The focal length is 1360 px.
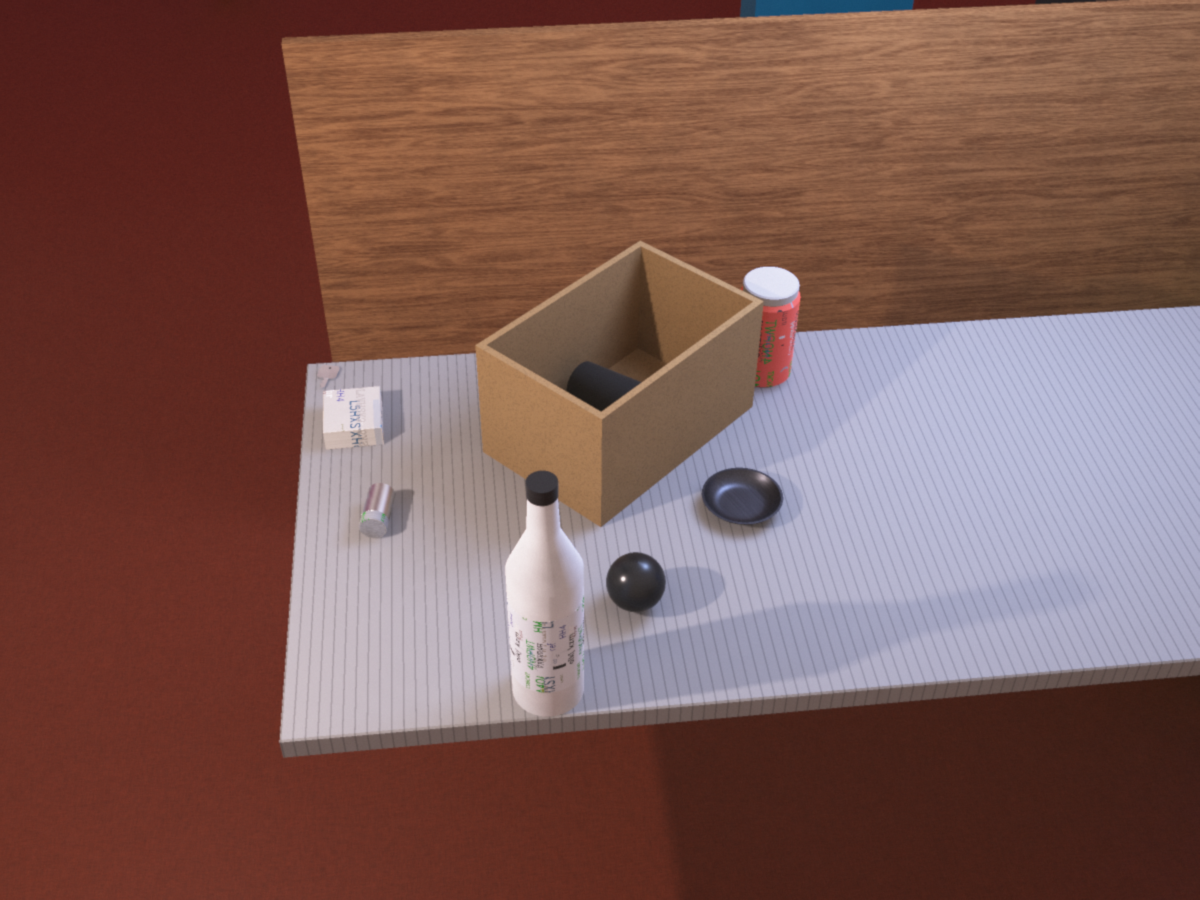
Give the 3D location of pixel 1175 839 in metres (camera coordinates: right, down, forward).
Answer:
(0.894, 0.605, 2.111)

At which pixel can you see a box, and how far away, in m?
(352, 417), 1.722 m

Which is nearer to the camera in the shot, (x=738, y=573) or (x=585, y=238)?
(x=738, y=573)

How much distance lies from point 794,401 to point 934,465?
0.20 metres

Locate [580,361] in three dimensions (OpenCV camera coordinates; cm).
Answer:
(-2.6, -11.6, 177.9)

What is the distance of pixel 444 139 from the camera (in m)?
2.03

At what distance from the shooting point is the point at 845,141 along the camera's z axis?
211.0 centimetres

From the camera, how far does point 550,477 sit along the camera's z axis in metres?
1.25

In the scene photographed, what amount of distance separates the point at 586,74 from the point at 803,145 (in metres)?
0.36

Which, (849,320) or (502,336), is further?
(849,320)

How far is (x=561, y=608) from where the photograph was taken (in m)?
1.31

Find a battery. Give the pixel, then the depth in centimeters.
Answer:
(377,510), 159.5 centimeters

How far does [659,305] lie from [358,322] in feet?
2.12

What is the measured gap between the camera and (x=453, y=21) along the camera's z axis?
13.952ft

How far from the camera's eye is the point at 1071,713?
228.9 cm

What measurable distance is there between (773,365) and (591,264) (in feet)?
1.72

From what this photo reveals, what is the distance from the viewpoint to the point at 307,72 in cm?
193.5

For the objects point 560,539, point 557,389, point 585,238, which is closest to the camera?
point 560,539

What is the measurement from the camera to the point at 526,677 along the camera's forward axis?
1.38m
